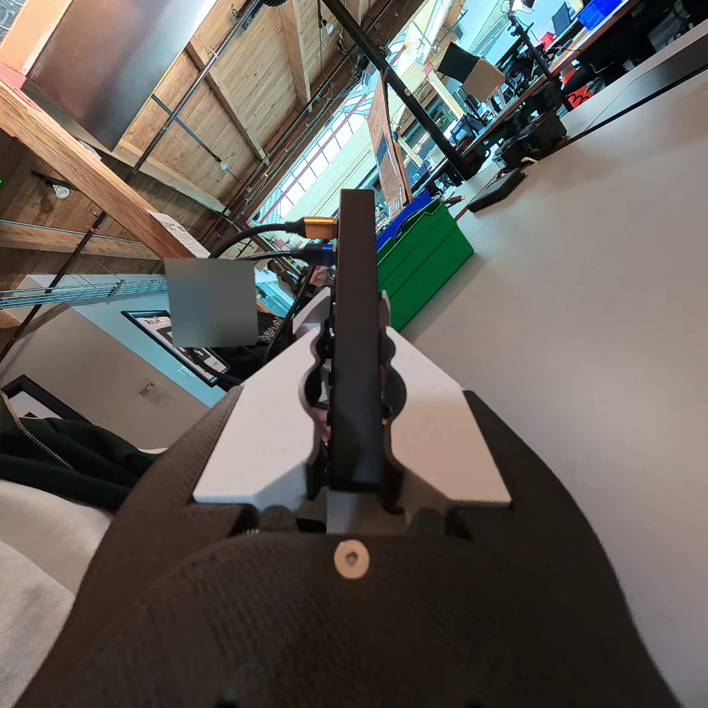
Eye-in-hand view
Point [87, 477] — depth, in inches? around 11.2 inches
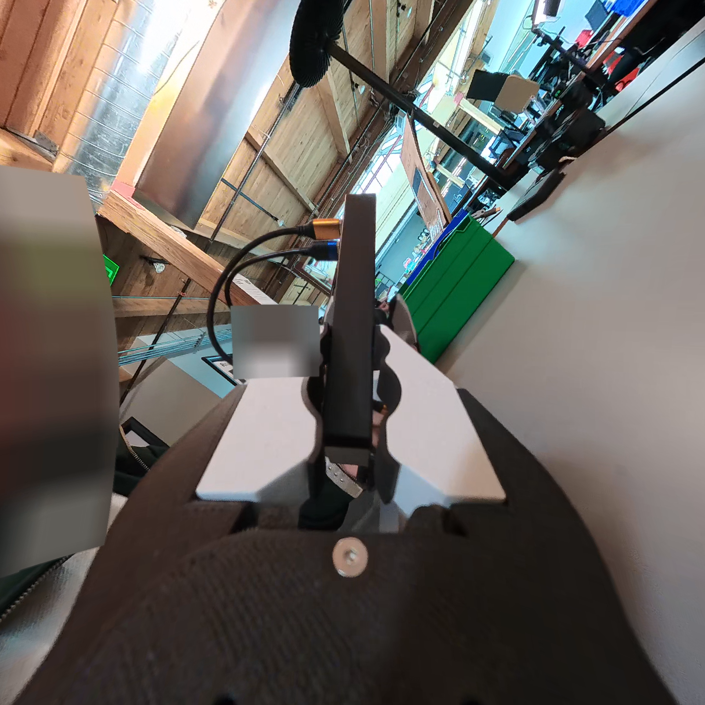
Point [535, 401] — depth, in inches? around 8.1 inches
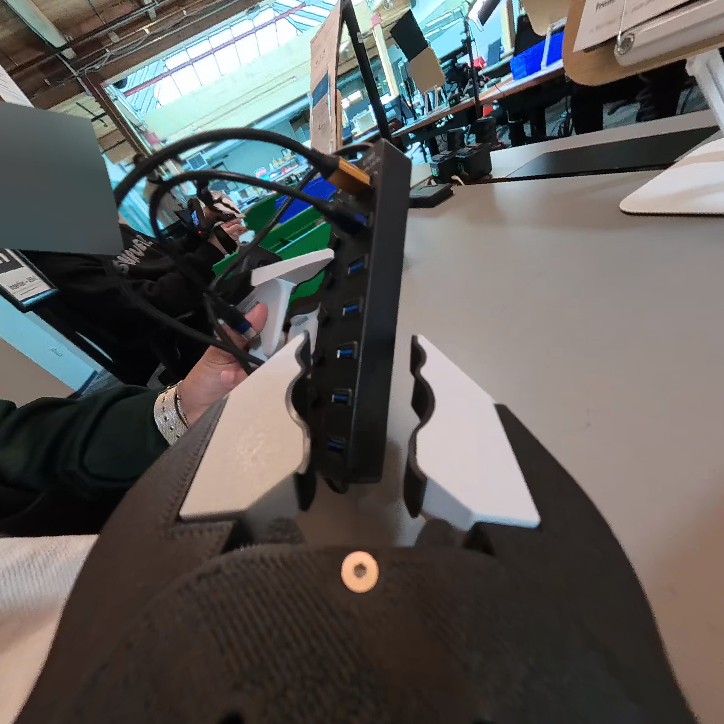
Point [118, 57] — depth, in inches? around 171.5 inches
